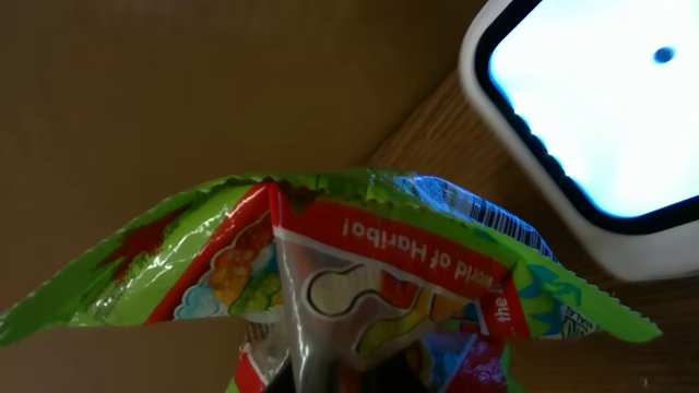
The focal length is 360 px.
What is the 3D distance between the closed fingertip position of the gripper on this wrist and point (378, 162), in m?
0.246

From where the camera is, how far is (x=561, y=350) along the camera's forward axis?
0.663 ft

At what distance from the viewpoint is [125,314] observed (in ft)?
0.255

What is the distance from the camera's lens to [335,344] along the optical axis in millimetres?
67

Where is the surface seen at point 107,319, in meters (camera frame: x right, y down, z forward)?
(-0.053, 0.028, 0.078)

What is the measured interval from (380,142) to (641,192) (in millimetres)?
228

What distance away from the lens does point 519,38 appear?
0.381 feet

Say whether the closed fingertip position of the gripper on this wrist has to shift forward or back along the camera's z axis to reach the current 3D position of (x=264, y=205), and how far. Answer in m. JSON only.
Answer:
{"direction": "back", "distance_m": 0.018}

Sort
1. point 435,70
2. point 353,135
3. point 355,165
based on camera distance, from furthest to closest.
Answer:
point 355,165
point 353,135
point 435,70

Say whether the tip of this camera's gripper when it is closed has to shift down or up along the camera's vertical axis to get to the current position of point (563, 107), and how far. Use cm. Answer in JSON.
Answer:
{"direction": "up", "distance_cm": 6.4}

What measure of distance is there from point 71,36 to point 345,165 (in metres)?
0.234

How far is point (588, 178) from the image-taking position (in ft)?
0.389

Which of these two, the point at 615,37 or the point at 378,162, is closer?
the point at 615,37

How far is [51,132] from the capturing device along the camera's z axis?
0.669 feet

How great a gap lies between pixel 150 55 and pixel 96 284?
142mm

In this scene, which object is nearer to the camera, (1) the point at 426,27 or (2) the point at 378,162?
(1) the point at 426,27

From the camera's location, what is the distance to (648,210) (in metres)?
0.108

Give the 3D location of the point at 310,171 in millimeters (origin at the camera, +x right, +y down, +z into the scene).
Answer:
(-34, -22, 343)

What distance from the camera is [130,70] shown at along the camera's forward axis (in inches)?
7.20

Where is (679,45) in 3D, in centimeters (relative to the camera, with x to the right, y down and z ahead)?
(8.7, -3.9, 9.2)

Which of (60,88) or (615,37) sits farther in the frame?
(60,88)

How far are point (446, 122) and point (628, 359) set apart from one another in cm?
17.2

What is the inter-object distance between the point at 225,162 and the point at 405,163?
148 mm

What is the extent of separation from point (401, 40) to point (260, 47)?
88 millimetres

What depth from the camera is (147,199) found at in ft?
0.990

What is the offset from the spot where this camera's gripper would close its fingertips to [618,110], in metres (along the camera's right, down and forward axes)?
(0.082, -0.060, 0.011)

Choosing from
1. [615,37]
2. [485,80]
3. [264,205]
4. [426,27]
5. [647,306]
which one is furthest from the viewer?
[426,27]
